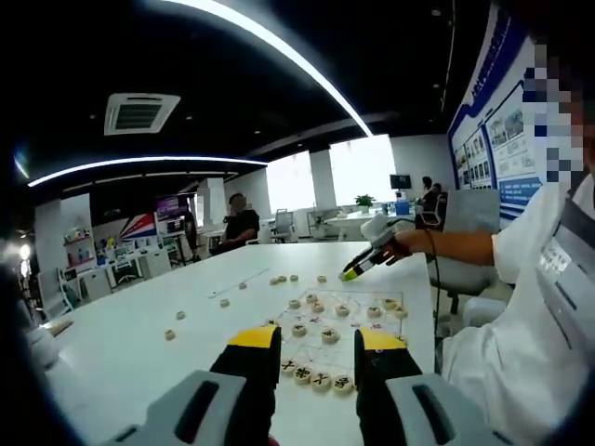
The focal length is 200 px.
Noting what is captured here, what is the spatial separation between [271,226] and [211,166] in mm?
2863

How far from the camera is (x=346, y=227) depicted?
2.523m

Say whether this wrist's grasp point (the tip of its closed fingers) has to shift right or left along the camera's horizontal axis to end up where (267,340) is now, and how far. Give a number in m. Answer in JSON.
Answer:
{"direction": "left", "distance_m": 0.020}

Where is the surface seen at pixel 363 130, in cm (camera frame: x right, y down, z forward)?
(113.6, -237.8, 367.5)

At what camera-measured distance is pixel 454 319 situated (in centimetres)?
102.9

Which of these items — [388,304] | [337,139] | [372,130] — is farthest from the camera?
[337,139]

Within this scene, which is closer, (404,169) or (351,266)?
(351,266)

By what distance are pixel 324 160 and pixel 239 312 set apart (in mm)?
5073

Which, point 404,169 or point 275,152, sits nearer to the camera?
point 404,169

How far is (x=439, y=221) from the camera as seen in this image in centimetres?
302.2

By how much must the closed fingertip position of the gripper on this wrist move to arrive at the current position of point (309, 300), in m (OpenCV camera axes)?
(-0.003, 0.090, 0.322)

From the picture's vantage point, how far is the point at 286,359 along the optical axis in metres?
0.262

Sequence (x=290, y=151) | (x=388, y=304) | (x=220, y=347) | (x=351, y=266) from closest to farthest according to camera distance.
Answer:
(x=220, y=347)
(x=388, y=304)
(x=351, y=266)
(x=290, y=151)

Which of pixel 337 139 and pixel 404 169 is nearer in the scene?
pixel 404 169

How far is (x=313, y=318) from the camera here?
0.377m

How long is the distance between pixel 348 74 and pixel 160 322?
3.288 m

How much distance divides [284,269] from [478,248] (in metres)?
0.638

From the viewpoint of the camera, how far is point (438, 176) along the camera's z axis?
12.187 ft

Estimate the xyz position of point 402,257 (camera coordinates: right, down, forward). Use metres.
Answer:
(0.250, 0.048, 0.503)

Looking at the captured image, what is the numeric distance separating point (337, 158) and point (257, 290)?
485.4cm

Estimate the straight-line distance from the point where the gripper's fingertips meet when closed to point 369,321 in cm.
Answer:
25.6

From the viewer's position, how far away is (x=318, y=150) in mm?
4946

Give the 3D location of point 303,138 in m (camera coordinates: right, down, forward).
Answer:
(-0.191, -2.472, 4.339)

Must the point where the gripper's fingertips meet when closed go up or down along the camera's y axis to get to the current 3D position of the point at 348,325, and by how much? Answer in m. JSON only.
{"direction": "down", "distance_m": 0.105}

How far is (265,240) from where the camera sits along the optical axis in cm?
455.3

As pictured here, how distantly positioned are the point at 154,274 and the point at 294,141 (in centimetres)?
415.3

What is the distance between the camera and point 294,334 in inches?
12.72
